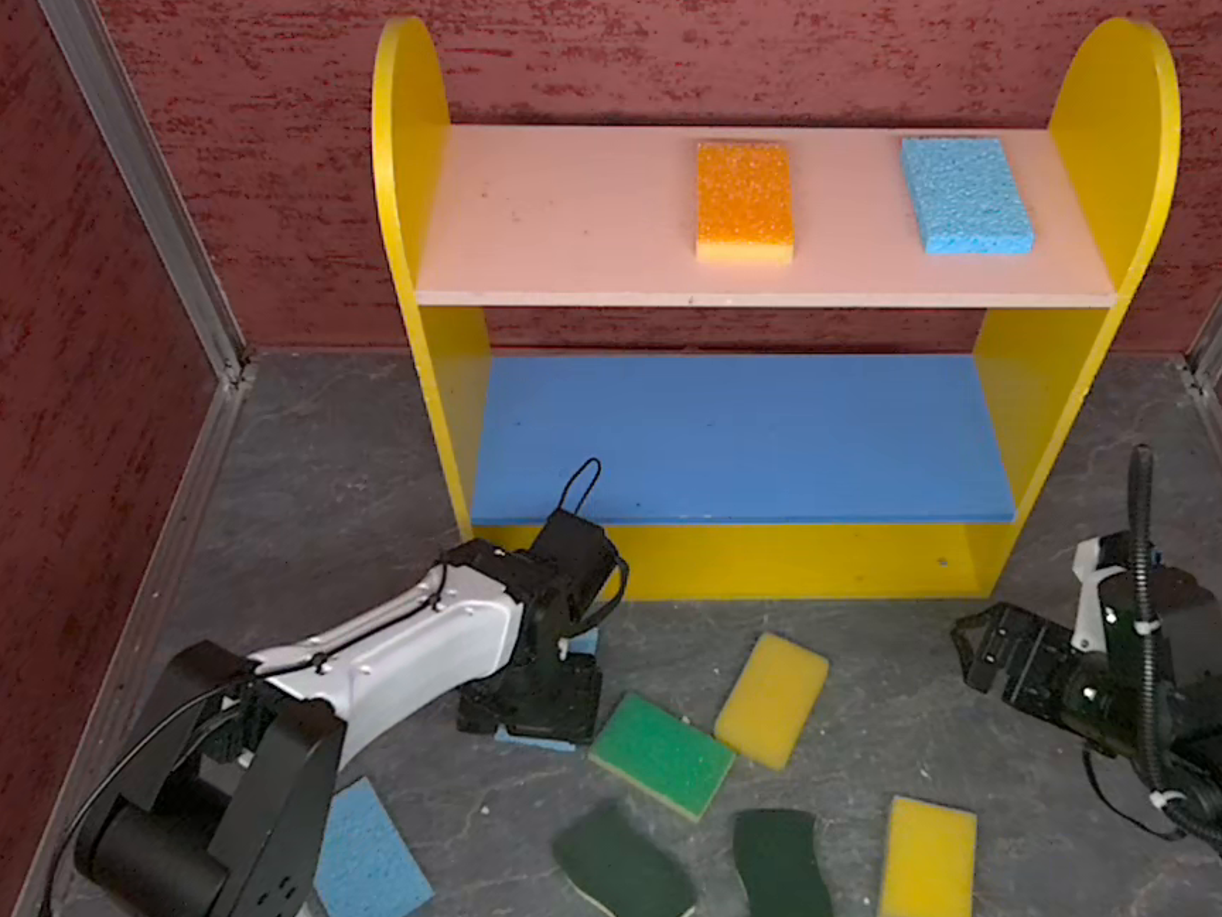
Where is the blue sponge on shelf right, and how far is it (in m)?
(968, 201), 0.752 m
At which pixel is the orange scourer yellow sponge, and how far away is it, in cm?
(744, 194), 74.6 cm
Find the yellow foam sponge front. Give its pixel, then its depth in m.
(927, 885), 0.839 m
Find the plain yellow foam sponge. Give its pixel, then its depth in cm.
(767, 711), 94.2 cm
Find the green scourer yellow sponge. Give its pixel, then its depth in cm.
(671, 760), 90.3 cm
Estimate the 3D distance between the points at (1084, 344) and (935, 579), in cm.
34.7
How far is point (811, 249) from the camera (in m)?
0.744
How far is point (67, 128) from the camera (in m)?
0.955
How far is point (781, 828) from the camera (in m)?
0.874
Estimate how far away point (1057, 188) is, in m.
0.796
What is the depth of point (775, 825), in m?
0.878
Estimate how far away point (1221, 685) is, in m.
0.602
